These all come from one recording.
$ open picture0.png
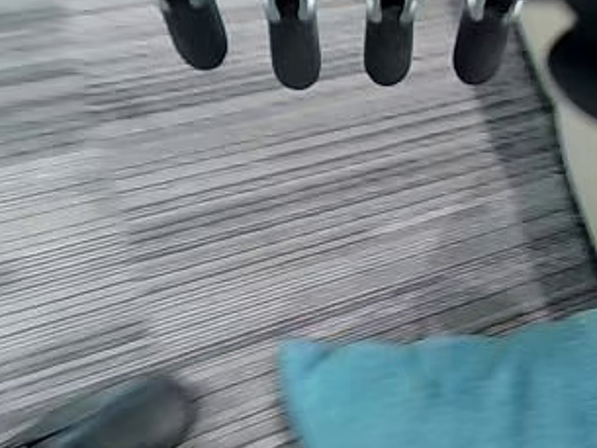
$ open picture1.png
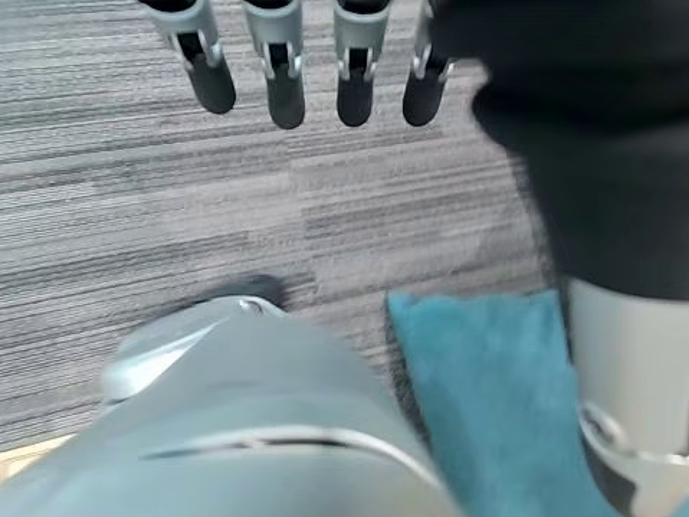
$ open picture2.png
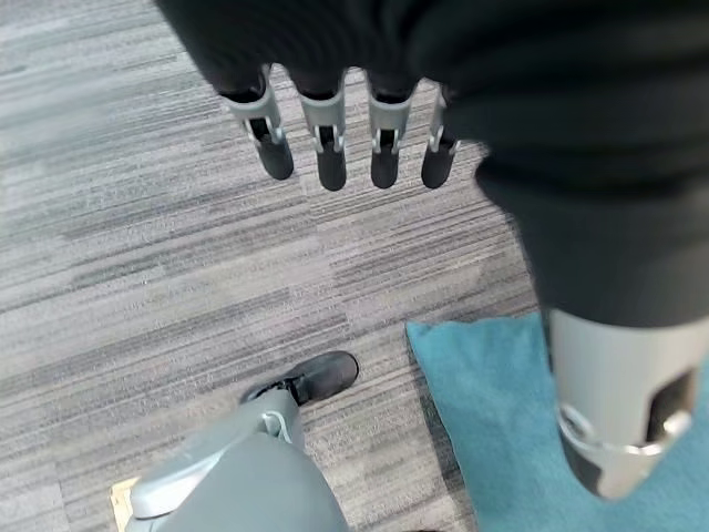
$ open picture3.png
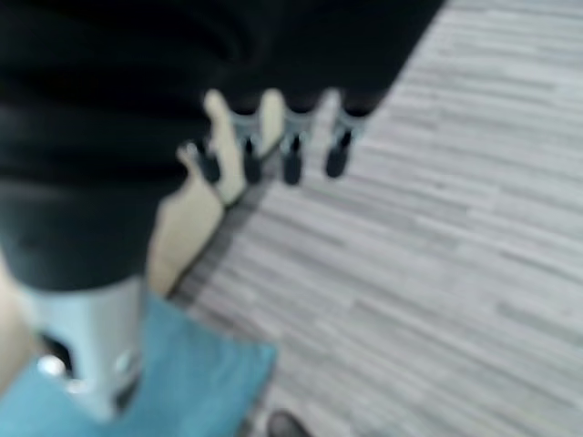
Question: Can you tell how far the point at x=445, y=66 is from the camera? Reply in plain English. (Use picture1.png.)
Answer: The distance between the lens and the point at x=445, y=66 is 5.9 in.

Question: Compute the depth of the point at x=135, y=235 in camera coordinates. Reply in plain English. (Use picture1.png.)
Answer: The depth at the point at x=135, y=235 is 21.6 in.

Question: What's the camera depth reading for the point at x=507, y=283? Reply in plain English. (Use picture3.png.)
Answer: The distance from the camera to the point at x=507, y=283 is 21.9 in.

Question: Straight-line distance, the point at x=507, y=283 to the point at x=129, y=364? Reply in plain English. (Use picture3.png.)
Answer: The point at x=129, y=364 lies at a distance from the point at x=507, y=283 of about 26.4 in.

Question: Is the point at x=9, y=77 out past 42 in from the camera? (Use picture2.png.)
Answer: Nope.

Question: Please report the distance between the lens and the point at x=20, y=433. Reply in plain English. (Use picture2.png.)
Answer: The depth of the point at x=20, y=433 is 19.7 in.

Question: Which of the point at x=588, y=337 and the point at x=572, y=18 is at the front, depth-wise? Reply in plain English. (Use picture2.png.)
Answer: In the depth comparison of the point at x=588, y=337 and the point at x=572, y=18, the closer one is the point at x=572, y=18.

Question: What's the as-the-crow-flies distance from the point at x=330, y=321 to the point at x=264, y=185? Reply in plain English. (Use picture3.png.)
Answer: The direct distance between the point at x=330, y=321 and the point at x=264, y=185 works out to 16.5 in.

